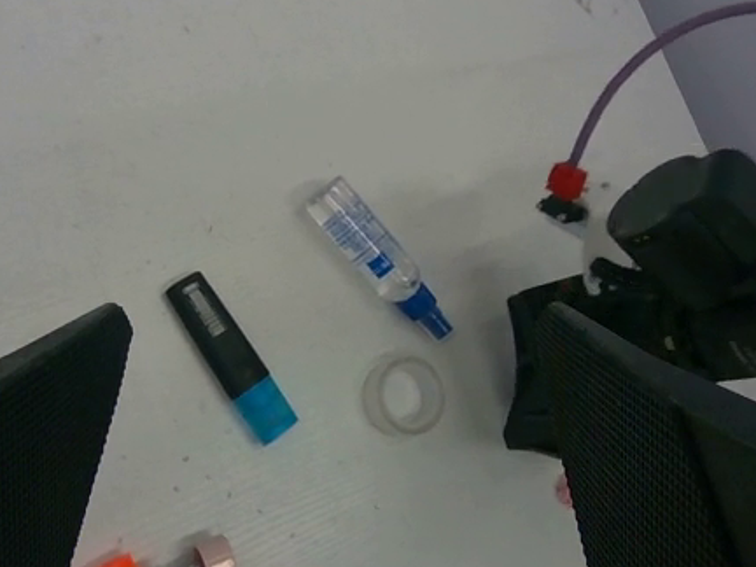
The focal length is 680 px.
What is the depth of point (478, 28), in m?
0.597
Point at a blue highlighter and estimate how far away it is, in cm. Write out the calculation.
Position in the image: (231, 359)
Opposite edges: (180, 279), (281, 435)
Apparent size = sqrt((281 - 180)**2 + (435 - 279)**2) = 186 px
Real size ~ 10.5 cm
Depth = focal length * real size / apparent size = 680 * 10.5 / 186 = 38.4 cm
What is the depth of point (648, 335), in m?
0.375
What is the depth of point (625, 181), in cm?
63.5
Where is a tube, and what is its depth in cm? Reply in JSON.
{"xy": [378, 258], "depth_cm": 43.9}
